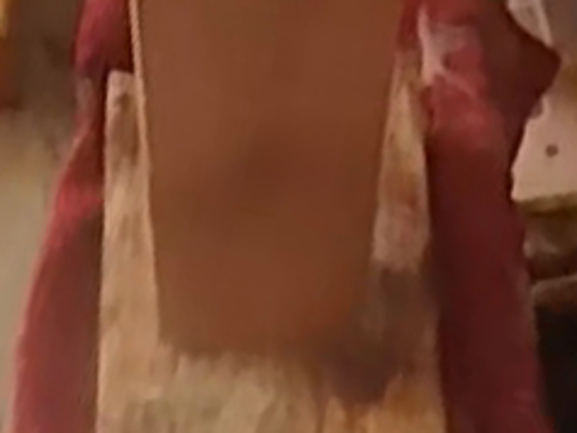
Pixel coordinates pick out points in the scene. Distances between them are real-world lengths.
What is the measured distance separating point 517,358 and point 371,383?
0.134 ft

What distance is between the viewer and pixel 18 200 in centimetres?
40.3

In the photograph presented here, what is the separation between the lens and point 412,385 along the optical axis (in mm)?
358

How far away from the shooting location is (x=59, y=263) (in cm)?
38.1

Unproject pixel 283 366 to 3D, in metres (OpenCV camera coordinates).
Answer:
(-0.001, 0.031, 0.355)

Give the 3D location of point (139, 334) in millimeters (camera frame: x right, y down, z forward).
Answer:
(-31, 24, 358)

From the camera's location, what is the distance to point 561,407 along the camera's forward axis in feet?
2.694

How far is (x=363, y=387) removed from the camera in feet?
1.165

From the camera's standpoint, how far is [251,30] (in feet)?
0.918

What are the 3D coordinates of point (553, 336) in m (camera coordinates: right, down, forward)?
(0.125, 0.057, 0.818)

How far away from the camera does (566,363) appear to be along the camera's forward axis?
0.819m

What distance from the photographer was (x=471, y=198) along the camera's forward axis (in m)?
0.397

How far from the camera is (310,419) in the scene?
1.149ft
